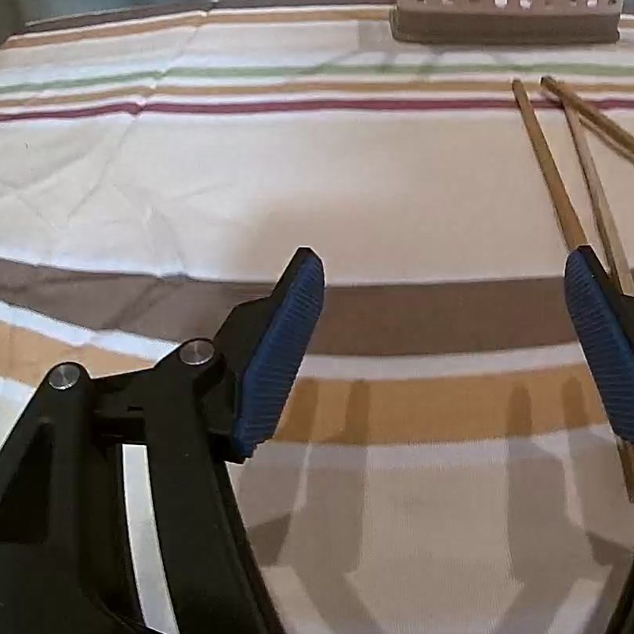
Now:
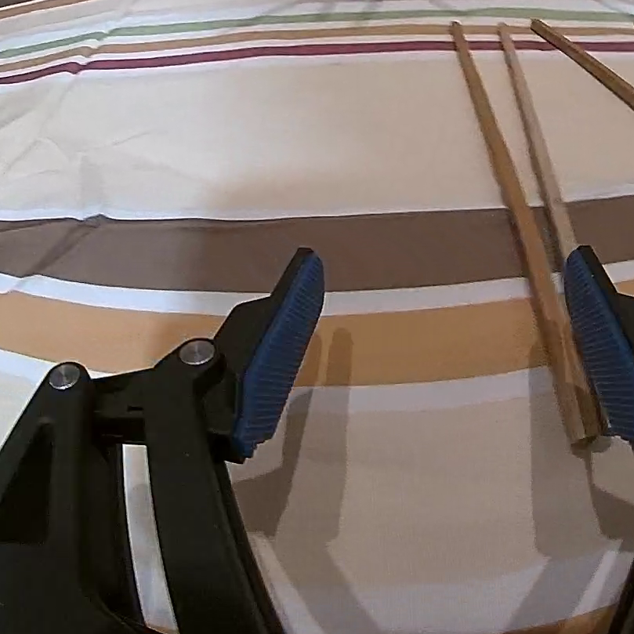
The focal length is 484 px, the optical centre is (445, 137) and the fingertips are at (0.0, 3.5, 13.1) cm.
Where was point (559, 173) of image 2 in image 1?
[624, 238]
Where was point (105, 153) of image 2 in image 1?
[175, 205]
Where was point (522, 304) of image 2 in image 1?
[567, 370]
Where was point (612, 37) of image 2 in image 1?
out of view
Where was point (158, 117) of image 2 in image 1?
[229, 170]
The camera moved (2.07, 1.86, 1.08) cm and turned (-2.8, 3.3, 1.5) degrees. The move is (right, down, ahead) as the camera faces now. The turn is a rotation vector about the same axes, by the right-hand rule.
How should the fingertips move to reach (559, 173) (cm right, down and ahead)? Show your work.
In image 1: (624, 238)
Lens distortion: too large to triangulate
Depth ≈ 20.2 cm
Right of the camera = (x - centre x) · depth / focal length = (559 - 445) · 20.2 / 484 = 4.8 cm
Down from the camera = (y - centre y) · depth / focal length = (173 - 137) · 20.2 / 484 = 1.5 cm
Offset = (right, down, depth) - fingertips = (4.8, 1.5, 20.2) - (0.0, 3.5, 13.1) = (4.8, -2.0, 7.1) cm
Is that point where the fingertips would close? no
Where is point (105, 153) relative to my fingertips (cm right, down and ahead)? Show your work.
In image 1: (175, 205)
Lens distortion: too large to triangulate
Depth ≈ 18.6 cm
Right of the camera ≈ -16.0 cm
Down from the camera ≈ 0.7 cm
Offset = (right, down, depth) - fingertips = (-16.0, 0.7, 18.6) - (0.0, 3.5, 13.1) = (-16.0, -2.8, 5.5) cm
Is that point where the fingertips would close? no
